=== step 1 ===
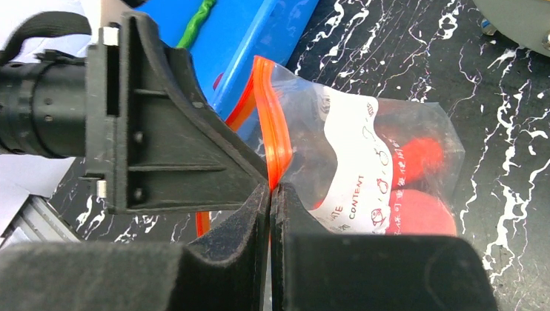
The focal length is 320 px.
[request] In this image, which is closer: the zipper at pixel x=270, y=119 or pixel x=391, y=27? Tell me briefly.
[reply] Closer: the zipper at pixel x=270, y=119
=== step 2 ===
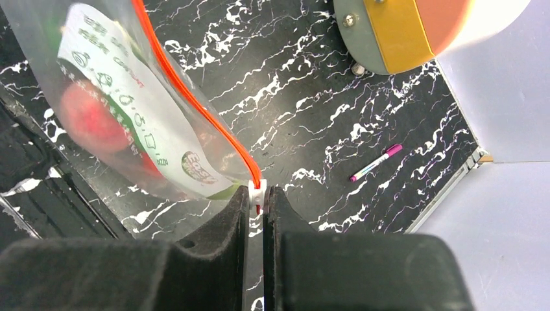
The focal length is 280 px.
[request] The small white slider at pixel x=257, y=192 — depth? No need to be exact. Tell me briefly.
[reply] Maybe 14 cm.
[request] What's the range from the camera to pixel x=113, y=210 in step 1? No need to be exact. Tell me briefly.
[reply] Approximately 16 cm.
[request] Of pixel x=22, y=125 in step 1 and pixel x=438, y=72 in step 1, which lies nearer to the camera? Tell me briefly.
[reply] It looks like pixel x=22, y=125 in step 1 is nearer.
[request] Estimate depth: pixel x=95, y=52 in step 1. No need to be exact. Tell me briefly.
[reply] It's roughly 16 cm from the lens.
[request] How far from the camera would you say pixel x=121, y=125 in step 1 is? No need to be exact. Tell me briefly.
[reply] It's 16 cm away.
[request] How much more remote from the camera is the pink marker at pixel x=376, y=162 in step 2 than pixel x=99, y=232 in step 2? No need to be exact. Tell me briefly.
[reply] 18 cm.
